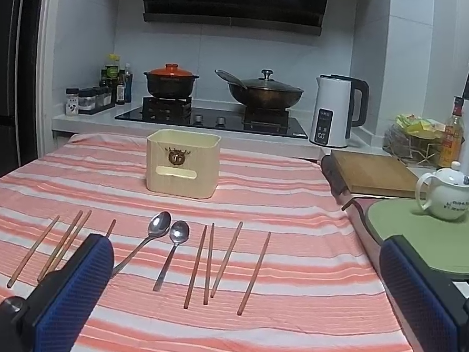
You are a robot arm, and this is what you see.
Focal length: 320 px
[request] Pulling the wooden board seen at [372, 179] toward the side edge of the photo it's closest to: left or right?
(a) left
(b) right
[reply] (b)
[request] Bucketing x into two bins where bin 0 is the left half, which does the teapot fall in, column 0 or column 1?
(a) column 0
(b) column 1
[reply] (b)
